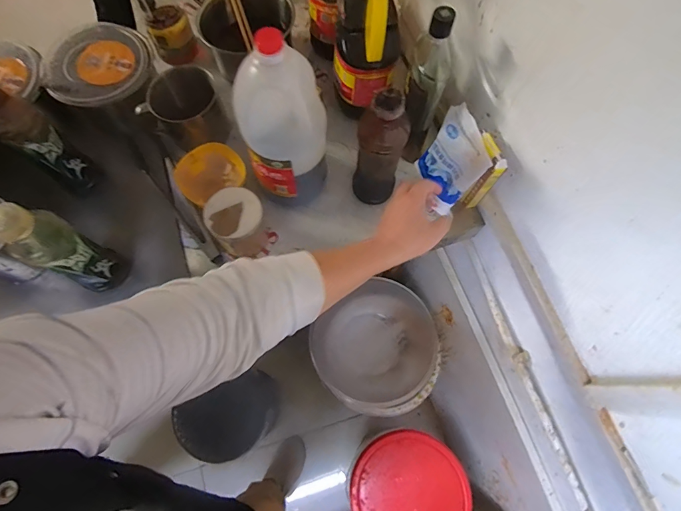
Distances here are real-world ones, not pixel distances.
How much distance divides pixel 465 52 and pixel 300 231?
0.37 meters

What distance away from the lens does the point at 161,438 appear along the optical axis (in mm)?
1190

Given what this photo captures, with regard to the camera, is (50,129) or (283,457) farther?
(283,457)

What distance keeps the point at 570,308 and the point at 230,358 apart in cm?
45.6

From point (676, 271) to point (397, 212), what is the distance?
275 mm

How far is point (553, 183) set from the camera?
0.51 metres

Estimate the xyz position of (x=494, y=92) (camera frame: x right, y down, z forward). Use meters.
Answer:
(0.217, -0.230, 0.563)

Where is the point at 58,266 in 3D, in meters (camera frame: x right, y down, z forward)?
(-0.371, 0.015, 0.494)

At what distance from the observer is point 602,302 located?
48.0 centimetres

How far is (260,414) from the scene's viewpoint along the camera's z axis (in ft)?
3.24

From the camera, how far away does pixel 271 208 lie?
64.6 centimetres

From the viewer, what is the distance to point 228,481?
1.17 m

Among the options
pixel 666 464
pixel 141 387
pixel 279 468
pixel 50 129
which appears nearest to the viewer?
pixel 141 387

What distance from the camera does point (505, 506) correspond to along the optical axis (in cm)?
92.8

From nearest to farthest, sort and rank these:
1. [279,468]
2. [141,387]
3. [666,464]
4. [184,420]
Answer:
[141,387], [666,464], [184,420], [279,468]

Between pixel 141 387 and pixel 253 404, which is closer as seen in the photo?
pixel 141 387

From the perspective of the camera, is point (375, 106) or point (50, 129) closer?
point (375, 106)

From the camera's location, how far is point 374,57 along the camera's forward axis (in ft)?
1.91

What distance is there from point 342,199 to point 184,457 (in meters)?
1.03

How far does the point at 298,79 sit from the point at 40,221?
36.4cm

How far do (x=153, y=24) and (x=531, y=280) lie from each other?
2.494 feet

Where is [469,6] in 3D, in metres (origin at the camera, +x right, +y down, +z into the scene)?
(0.182, -0.353, 0.563)

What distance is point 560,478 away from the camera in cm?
71.2
